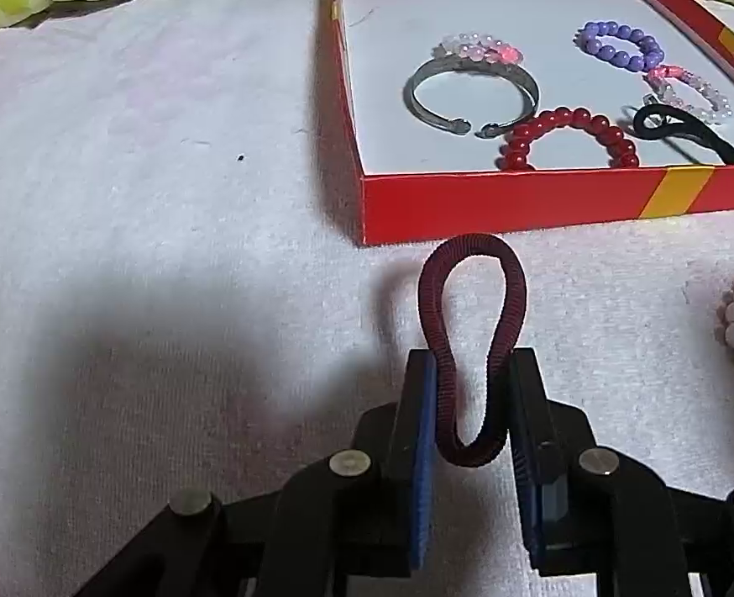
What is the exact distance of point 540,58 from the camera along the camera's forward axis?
0.258 metres

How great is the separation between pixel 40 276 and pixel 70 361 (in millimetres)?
47

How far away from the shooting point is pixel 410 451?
0.274 ft

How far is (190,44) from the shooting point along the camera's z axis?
0.946 ft

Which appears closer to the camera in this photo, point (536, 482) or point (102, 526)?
point (536, 482)

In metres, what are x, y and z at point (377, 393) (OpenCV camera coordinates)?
(0.003, 0.029, 0.155)

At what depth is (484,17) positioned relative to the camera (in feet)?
0.950

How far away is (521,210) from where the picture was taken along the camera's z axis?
0.177 metres

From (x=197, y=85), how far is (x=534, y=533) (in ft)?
0.880

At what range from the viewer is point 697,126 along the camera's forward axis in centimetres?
20.6

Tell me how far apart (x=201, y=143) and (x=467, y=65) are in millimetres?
141

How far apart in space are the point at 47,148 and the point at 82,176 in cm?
4.4

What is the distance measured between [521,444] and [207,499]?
0.053 metres

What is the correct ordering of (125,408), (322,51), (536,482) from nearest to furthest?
(536,482) < (125,408) < (322,51)

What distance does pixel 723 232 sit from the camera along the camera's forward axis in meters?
0.183

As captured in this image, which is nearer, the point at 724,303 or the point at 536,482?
the point at 536,482

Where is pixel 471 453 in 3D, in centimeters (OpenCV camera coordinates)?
(2.3, 3.7, 11.6)

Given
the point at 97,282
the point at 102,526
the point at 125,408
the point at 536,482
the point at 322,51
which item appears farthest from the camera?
the point at 322,51

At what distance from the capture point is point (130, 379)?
15.7cm

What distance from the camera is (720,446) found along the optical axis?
0.133 metres

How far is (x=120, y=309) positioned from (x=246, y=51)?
182 mm

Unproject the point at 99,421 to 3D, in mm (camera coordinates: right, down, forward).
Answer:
(-88, 42, 149)

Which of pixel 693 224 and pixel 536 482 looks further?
pixel 693 224
